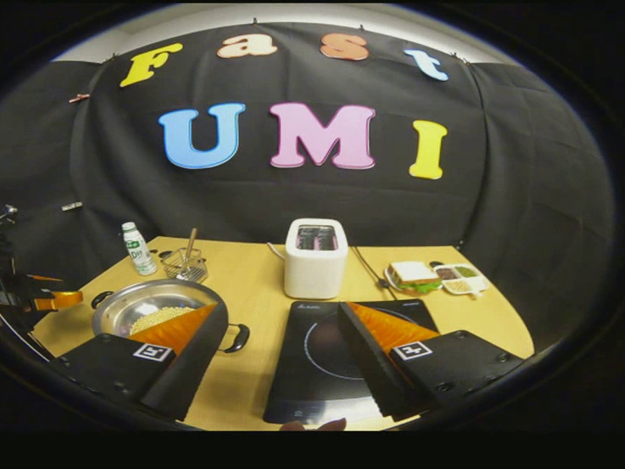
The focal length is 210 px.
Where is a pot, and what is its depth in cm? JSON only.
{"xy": [134, 305], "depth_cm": 32.4}
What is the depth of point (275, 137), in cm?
60.3
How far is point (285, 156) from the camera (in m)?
0.632
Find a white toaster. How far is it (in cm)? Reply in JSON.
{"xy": [312, 259], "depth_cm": 37.9}
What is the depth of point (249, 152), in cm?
63.6
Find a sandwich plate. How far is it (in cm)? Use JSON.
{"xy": [412, 275], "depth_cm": 41.9}
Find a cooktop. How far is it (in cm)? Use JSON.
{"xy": [316, 371], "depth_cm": 22.8}
